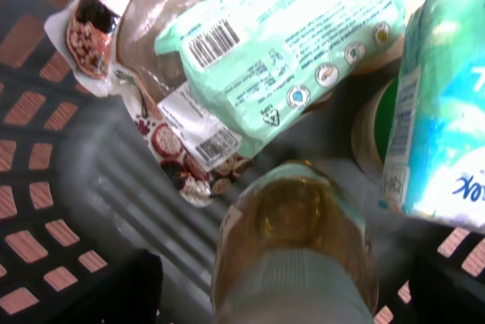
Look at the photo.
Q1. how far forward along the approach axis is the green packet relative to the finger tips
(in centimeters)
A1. about 8.6 cm

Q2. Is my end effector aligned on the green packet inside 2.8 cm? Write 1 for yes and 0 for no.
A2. 0

